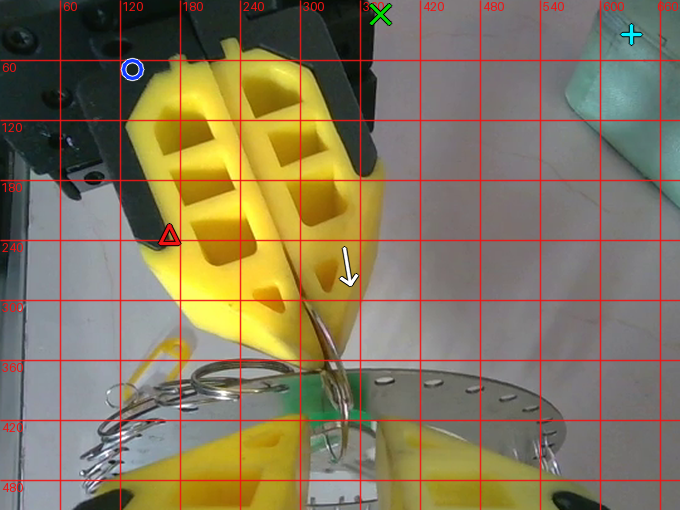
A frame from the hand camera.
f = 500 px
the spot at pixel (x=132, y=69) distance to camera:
10.0 centimeters
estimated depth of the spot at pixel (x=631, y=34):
38.3 centimeters
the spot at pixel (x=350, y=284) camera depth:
9.7 centimeters
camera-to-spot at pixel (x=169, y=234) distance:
9.3 centimeters
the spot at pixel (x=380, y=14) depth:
57.9 centimeters
